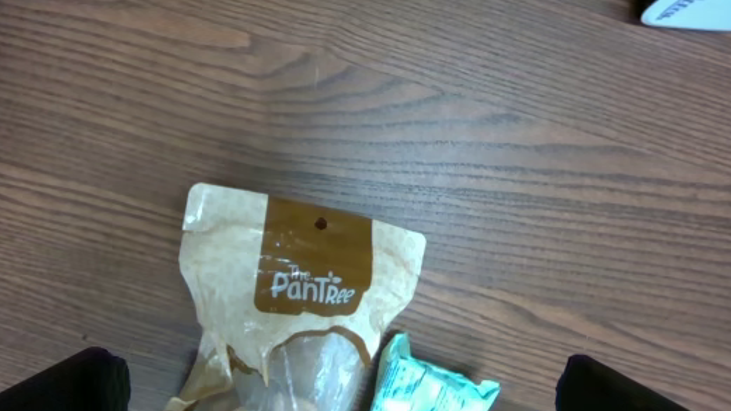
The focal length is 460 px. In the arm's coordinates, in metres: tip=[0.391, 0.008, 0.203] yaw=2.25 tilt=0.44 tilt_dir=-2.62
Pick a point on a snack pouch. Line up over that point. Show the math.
Snack pouch: at (300, 270)
Where the gripper would land: (315, 269)
Gap right in the picture ≈ -0.008 m
Gap up in the picture ≈ 0.000 m
Picture right, in the arm's axes = (cos(yaw), sin(yaw)) = (cos(2.25), sin(2.25)) = (-0.628, 0.778)
Picture up, in the arm's axes = (-sin(yaw), cos(yaw)) = (-0.778, -0.628)
Move = gap right * picture right + gap up * picture up = -0.008 * (-0.628, 0.778) + 0.000 * (-0.778, -0.628) = (0.005, -0.006) m
Goal = tip + move = (0.391, 0.008) + (0.005, -0.006) = (0.396, 0.002) m
Length of the move = sqrt(0.005^2 + (-0.006)^2) = 0.008 m
Lined up before the move (within 0.02 m)? 0.008 < 0.02, so yes
